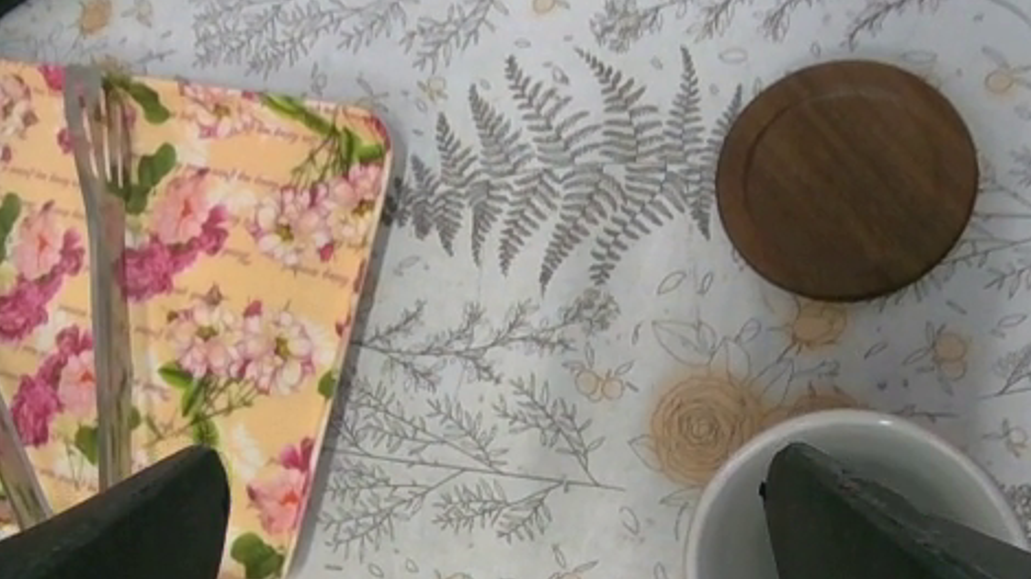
Is the round brown coaster at column 850, row 174 to the left or right of the floral tray at column 262, row 167 in the image? Answer: right
Is the round brown coaster at column 850, row 174 narrow enough to go between the gripper's fingers at their full opening of 2 inches? Yes or no? Answer: no
